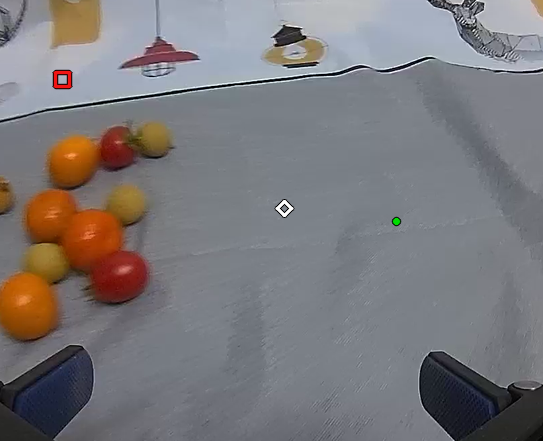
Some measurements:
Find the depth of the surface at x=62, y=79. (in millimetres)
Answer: 470 mm
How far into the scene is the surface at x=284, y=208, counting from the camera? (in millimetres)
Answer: 331 mm
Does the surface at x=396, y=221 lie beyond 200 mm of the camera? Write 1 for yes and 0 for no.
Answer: 1
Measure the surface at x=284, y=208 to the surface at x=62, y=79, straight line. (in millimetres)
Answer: 296 mm
